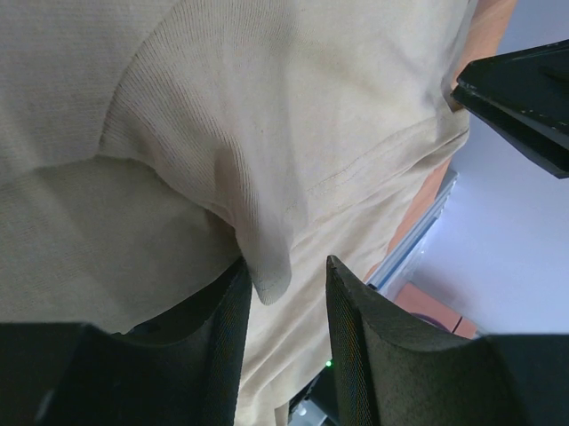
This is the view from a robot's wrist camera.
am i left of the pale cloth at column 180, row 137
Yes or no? No.
